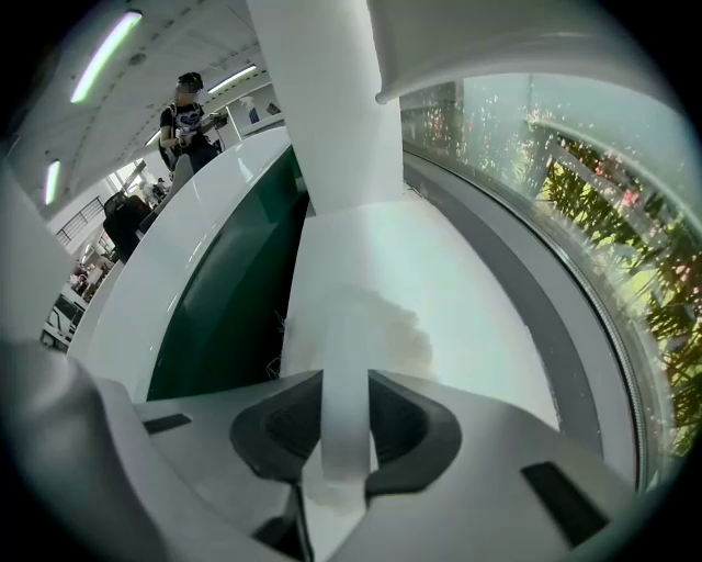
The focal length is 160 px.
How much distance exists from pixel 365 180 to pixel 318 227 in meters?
0.13

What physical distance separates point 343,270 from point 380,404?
168 millimetres

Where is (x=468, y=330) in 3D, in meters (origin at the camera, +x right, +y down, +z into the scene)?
(0.121, 0.048, 0.147)

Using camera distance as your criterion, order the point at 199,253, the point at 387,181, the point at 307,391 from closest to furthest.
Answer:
the point at 307,391
the point at 199,253
the point at 387,181

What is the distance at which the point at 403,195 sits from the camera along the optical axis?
1.025 feet

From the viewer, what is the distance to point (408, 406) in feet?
0.20

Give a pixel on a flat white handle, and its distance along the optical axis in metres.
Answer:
(341, 383), 0.133 metres

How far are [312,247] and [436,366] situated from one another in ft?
0.78

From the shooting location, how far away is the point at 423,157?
0.34m

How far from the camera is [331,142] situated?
0.749 feet

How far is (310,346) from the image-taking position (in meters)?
0.17

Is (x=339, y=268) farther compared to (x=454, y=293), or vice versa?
(x=339, y=268)

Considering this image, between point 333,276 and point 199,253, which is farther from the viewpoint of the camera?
point 333,276

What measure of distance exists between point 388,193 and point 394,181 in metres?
0.03

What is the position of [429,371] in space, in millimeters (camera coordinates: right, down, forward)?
(70, 77, 130)

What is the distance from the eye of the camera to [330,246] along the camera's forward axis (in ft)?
0.85

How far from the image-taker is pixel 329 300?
199 millimetres

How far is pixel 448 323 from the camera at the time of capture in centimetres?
14.9
